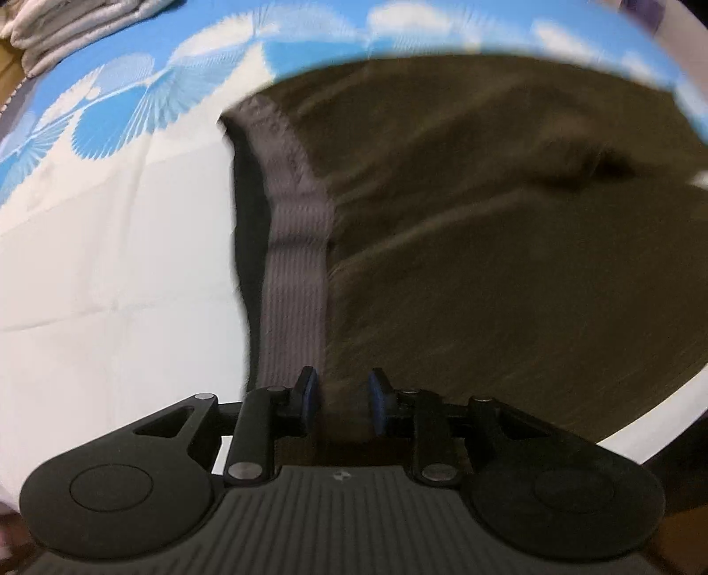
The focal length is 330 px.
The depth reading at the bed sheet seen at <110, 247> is twenty-four centimetres.
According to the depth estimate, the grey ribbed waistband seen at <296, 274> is twenty centimetres from the camera.
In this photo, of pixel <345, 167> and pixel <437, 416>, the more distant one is pixel <345, 167>.
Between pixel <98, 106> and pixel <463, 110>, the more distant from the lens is pixel <98, 106>.
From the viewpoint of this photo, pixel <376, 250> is twenty-one centimetres away.
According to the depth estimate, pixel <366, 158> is twenty-three centimetres from the camera.
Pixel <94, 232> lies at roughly twenty-five centimetres from the camera.
